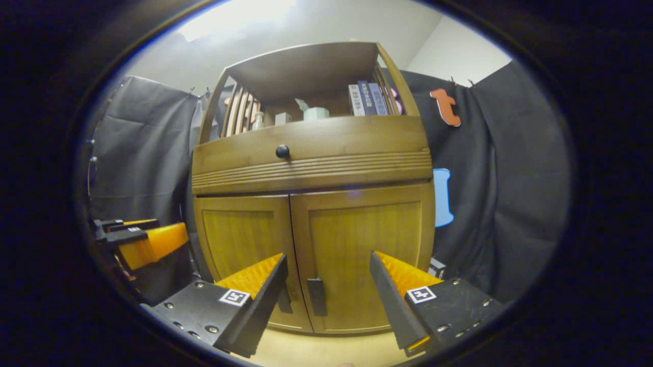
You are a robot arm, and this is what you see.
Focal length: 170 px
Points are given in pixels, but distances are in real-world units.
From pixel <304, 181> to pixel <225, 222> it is 21.5 centimetres.
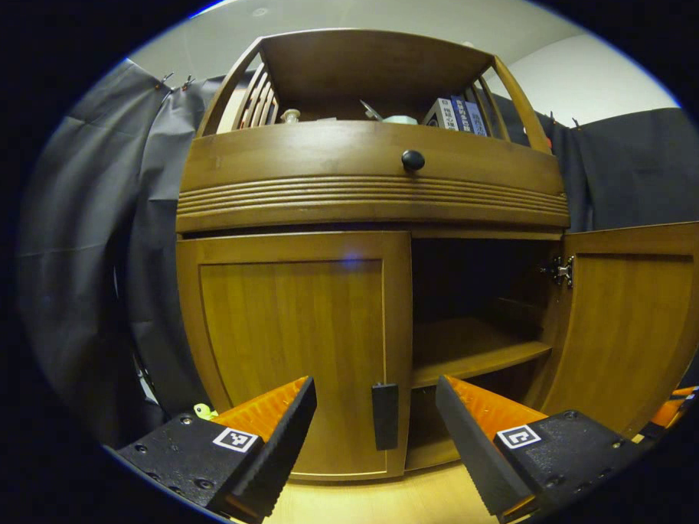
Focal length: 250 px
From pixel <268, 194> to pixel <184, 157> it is 59.1 centimetres.
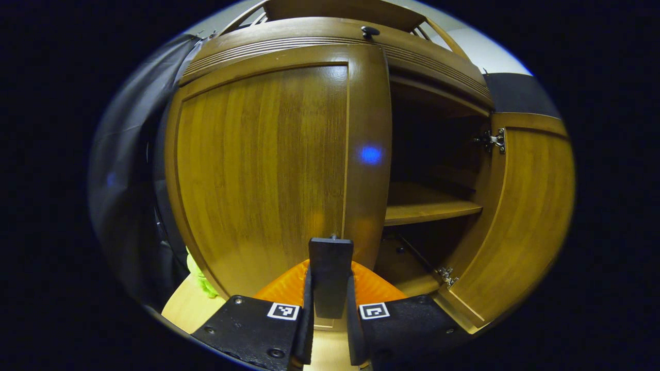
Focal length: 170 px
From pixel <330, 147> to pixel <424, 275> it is 46.5 centimetres.
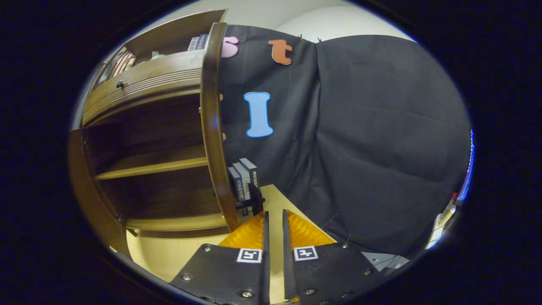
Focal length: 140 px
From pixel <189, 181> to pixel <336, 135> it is 90.9 centimetres.
